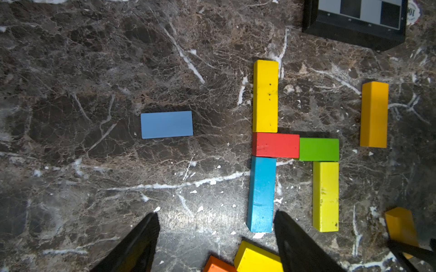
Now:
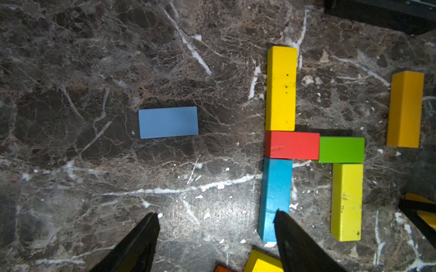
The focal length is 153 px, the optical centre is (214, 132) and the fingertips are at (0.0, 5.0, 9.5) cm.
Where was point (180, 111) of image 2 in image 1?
[177, 114]
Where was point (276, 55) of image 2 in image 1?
[260, 67]
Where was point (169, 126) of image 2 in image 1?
[167, 128]
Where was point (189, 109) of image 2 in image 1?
[185, 113]
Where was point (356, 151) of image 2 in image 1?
[331, 150]
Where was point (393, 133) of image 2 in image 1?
[364, 135]
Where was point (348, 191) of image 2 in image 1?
[326, 186]
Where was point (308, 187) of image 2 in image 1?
[291, 183]
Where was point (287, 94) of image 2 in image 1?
[270, 100]
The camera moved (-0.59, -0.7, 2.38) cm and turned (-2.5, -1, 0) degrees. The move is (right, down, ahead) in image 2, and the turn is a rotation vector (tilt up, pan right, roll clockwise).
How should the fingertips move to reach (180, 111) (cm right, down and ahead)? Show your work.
In image 1: (177, 114)
Lens distortion: small
Without the rotation = (177, 114) rotated by (2.5, 1, 0) degrees = (180, 107)
Disparity in y = 107 − 111 = -4 px, too small to triangulate
Depth by eye ≈ 16.3 cm
Right of the camera = (x − centre x) × depth ÷ focal length = (180 − 214) × 16.3 ÷ 153 = -3.6 cm
Down from the camera = (y − centre y) × depth ÷ focal length = (111 − 132) × 16.3 ÷ 153 = -2.2 cm
From the fingertips = (right, down, depth) − fingertips = (-3.6, -2.2, 16.3) − (0.0, 5.0, 9.5) = (-3.6, -7.2, 6.8) cm
Between the fingers? no
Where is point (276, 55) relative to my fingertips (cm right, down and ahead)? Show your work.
In image 1: (260, 67)
Lens distortion: small
Without the rotation = (260, 67) rotated by (2.5, 1, 0) degrees = (264, 59)
Disparity in x = 264 − 276 = -12 px
Pixels from centre = 264 − 214 = 50 px
Depth = (focal length × move right − pixels from centre × move ahead) ÷ disparity = (153 × (-0.59) − 50 × 2.38) ÷ (-12) = (-90.27 − 119) ÷ (-12) = -209.27 ÷ (-12) = 17.4 cm
Right of the camera ≈ 7.0 cm
Down from the camera ≈ -8.2 cm
From the fingertips = (right, down, depth) − fingertips = (7.0, -8.2, 17.4) − (0.0, 5.0, 9.5) = (7.0, -13.2, 7.9) cm
Between the fingers? no
